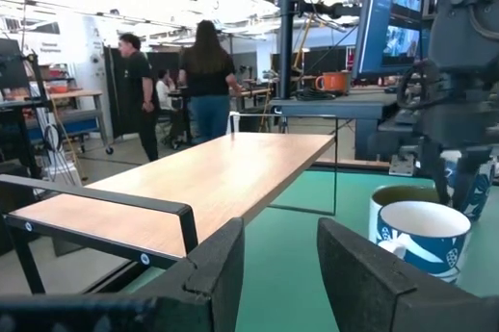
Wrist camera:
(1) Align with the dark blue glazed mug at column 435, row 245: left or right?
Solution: Right, that's it.
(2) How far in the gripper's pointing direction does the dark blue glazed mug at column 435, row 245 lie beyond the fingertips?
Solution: Approx. 14 cm.
